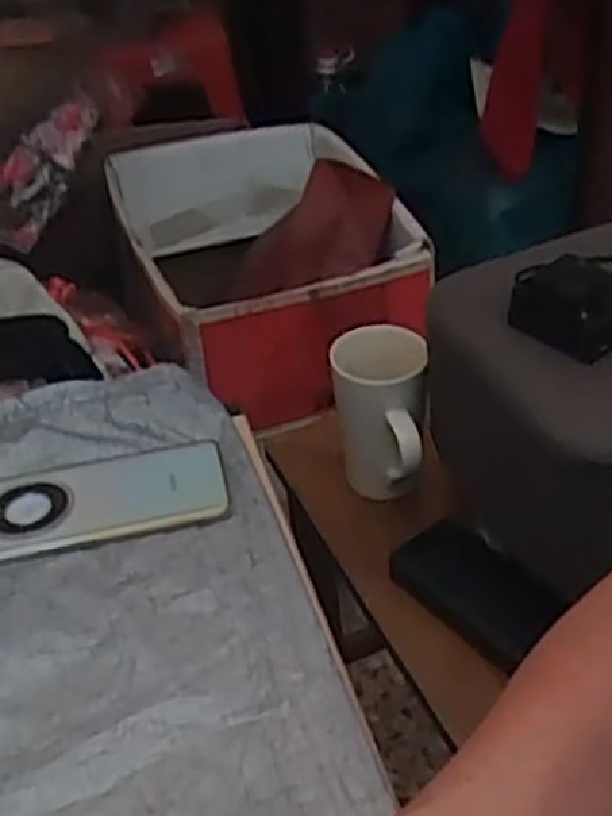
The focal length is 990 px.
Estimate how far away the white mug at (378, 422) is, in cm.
87.3
